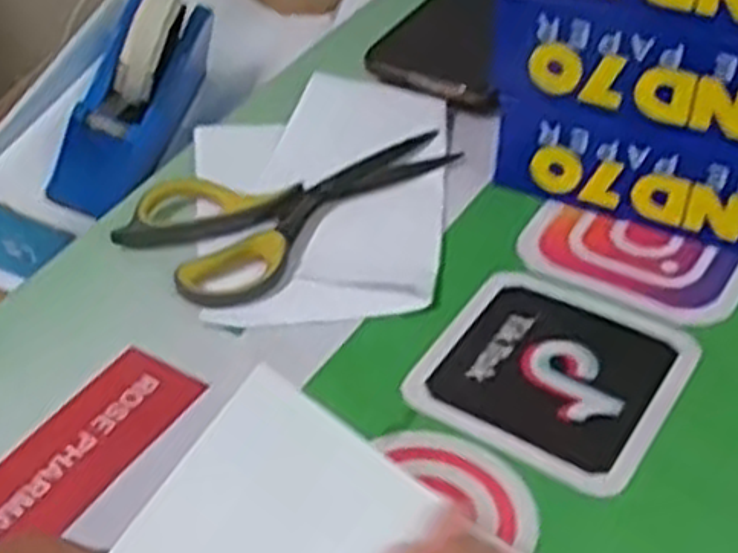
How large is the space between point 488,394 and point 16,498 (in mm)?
188

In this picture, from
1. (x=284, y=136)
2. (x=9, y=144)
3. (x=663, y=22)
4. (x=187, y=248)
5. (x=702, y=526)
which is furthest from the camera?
(x=9, y=144)

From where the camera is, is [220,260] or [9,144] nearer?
[220,260]

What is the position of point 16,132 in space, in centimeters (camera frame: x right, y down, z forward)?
(-24.5, -10.0, 72.3)

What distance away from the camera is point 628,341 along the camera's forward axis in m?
0.448

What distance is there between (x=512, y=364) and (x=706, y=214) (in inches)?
4.60

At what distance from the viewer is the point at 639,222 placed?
19.68 inches

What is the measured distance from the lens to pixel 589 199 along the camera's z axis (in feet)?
1.647

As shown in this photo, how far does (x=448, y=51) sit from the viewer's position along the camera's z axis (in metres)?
0.620

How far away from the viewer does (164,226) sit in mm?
495

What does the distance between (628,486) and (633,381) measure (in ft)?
0.164

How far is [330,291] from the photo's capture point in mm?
469

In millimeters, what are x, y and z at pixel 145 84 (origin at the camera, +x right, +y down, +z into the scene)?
(-145, -124, 683)

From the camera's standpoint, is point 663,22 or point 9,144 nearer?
point 663,22

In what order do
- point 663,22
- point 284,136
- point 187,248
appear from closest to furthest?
point 663,22, point 187,248, point 284,136

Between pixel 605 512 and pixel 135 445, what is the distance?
17.9 centimetres

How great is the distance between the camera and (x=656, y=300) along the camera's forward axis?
468 millimetres

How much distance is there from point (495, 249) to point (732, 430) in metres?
0.132

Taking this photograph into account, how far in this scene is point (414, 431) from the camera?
41.1cm

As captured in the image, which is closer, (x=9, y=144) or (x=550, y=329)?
(x=550, y=329)

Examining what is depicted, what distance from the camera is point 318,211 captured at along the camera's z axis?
50.6 centimetres

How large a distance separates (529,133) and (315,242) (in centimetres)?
11.1

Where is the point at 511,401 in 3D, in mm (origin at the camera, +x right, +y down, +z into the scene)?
(57, 50, 426)
